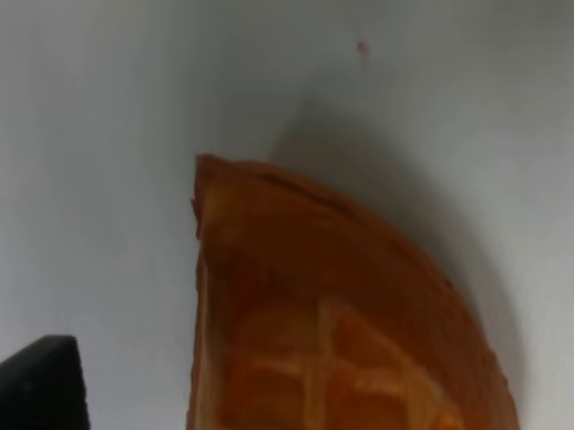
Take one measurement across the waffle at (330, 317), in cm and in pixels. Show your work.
Real span: about 5.5 cm
Edge pixels: (197, 317), (471, 317)
Apparent span = 471 - 197 = 274 px
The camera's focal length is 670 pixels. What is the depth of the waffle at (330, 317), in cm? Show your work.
Distance = focal length * real span / apparent span = 670 * 5.5 / 274 = 13.4 cm
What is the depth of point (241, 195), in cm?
12.7
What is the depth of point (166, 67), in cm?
13.8
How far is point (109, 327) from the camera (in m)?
0.161
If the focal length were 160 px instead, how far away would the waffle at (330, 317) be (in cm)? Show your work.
Distance = focal length * real span / apparent span = 160 * 5.5 / 274 = 3.2 cm
